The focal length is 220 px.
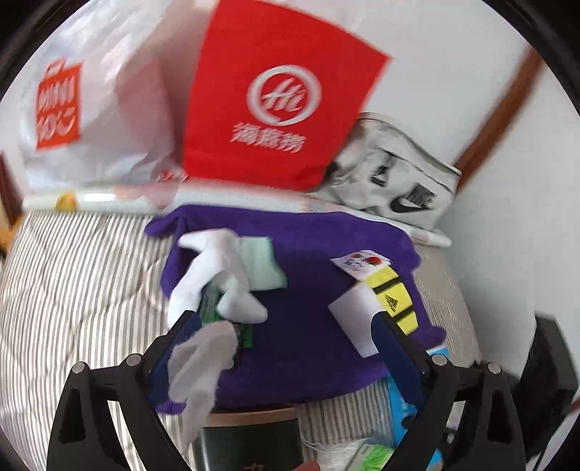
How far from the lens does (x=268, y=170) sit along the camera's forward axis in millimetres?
319

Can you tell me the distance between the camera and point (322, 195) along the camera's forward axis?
40.7 cm

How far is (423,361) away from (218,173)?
0.326m

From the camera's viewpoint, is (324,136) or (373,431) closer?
(373,431)

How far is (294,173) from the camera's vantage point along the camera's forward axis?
332 millimetres

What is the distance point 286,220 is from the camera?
0.280 metres

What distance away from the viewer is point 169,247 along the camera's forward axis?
233 millimetres

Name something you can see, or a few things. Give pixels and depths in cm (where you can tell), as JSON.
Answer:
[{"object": "white sponge block", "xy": [353, 322], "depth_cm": 23.2}, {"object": "white glove", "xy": [201, 366]}, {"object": "purple towel", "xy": [308, 344], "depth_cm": 22.5}, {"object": "mint cloth", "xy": [262, 266], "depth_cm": 24.2}]

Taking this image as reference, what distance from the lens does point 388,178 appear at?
13.63 inches

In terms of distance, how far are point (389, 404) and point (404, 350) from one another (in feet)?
0.740

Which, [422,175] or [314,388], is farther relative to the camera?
[422,175]

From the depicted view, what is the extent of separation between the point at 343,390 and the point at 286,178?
0.301 m

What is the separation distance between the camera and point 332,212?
302mm

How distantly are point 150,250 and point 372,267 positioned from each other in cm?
27.7

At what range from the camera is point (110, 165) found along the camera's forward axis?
185 millimetres

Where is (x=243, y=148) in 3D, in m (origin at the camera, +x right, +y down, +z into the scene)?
(-0.059, -0.143, 0.279)

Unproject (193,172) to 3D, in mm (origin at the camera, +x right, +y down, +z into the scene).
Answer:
(-139, -118, 297)

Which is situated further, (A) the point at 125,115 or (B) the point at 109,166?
(B) the point at 109,166
